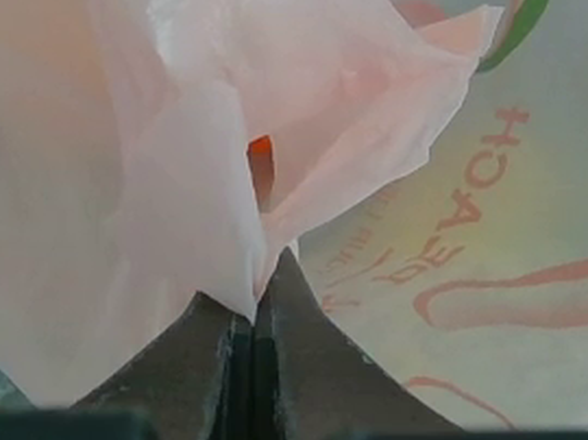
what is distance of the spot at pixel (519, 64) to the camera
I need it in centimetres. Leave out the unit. 33
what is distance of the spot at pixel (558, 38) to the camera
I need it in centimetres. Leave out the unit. 32
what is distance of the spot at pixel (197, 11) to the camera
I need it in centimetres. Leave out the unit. 13
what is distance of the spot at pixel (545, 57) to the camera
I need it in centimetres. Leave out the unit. 33
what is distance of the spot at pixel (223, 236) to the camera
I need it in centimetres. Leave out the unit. 12
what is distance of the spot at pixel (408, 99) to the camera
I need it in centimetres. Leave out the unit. 14
